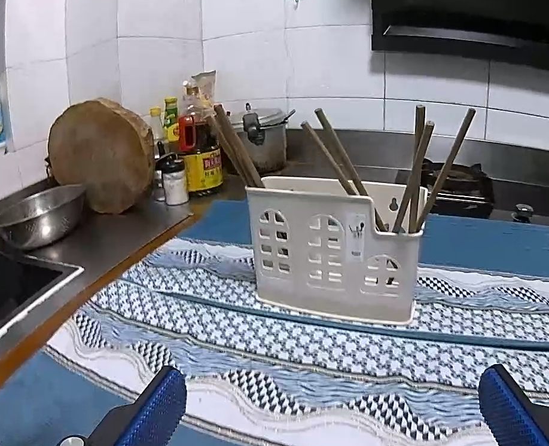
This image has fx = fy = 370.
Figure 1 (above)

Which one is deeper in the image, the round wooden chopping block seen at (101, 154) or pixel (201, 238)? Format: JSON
{"answer": "round wooden chopping block seen at (101, 154)"}
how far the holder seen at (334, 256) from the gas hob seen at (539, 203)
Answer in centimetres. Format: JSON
{"answer_cm": 75.6}
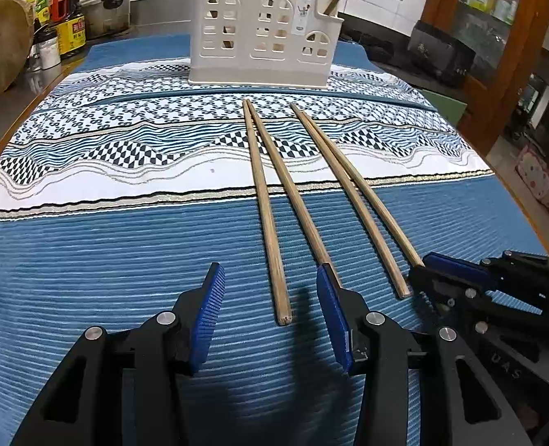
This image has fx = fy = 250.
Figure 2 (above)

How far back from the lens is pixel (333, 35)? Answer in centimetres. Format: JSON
{"answer_cm": 25.4}
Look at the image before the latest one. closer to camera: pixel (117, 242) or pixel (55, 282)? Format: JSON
{"answer": "pixel (55, 282)"}
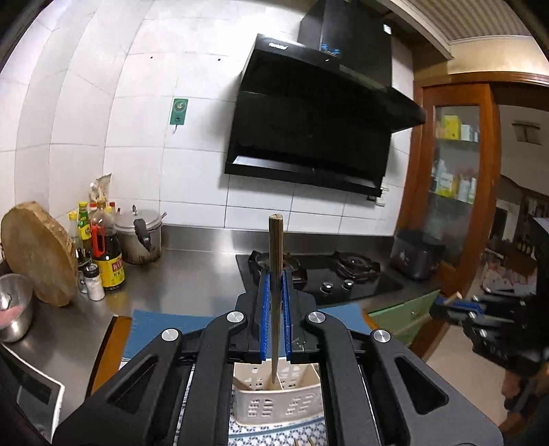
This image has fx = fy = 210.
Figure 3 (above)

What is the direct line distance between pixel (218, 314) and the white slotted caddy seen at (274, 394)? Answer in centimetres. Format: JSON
{"answer_cm": 40.2}
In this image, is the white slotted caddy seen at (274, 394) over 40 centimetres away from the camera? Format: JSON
{"answer": false}
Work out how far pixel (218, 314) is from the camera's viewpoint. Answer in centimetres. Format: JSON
{"answer_cm": 57.3}
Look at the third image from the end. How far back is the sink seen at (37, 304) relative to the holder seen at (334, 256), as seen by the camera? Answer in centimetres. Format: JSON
{"answer_cm": 14.0}
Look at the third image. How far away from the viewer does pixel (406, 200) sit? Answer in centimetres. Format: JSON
{"answer_cm": 128.9}
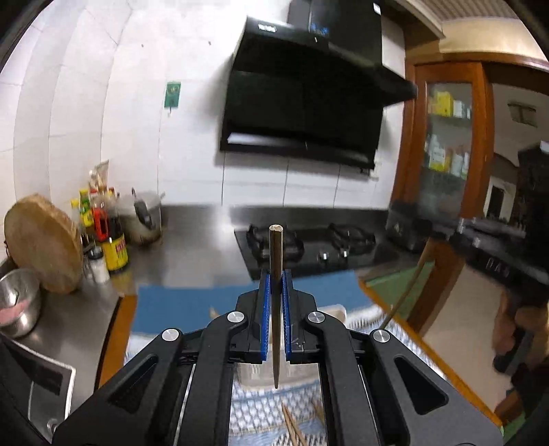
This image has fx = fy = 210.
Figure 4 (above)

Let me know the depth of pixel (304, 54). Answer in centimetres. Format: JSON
{"answer_cm": 62.8}
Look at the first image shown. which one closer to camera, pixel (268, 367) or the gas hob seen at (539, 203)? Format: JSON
{"answer": "pixel (268, 367)"}
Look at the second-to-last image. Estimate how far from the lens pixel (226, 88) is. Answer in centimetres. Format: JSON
{"answer_cm": 82.5}
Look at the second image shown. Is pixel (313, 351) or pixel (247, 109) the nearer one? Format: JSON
{"answer": "pixel (313, 351)"}
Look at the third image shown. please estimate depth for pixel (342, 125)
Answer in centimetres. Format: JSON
{"answer_cm": 94.6}
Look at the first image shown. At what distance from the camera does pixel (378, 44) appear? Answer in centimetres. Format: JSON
{"answer_cm": 98.2}
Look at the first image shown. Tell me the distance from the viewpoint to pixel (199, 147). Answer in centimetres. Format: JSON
{"answer_cm": 94.4}
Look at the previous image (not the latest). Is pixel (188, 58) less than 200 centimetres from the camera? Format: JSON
{"answer": true}
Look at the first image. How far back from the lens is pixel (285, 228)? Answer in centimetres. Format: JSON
{"answer_cm": 39.7}
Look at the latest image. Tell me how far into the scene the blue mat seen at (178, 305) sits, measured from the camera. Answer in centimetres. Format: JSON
{"answer_cm": 47.2}
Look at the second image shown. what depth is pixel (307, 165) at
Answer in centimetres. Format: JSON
{"answer_cm": 21.0}
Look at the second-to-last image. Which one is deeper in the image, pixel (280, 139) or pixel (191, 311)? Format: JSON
{"answer": "pixel (280, 139)"}
